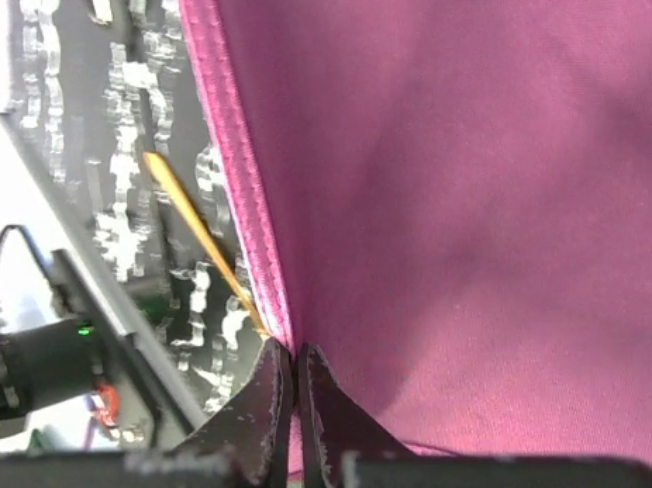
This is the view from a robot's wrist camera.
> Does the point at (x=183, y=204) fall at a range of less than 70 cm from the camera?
yes
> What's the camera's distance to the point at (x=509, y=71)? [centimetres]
~14.0 cm
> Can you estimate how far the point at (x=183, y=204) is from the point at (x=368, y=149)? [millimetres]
~171 mm
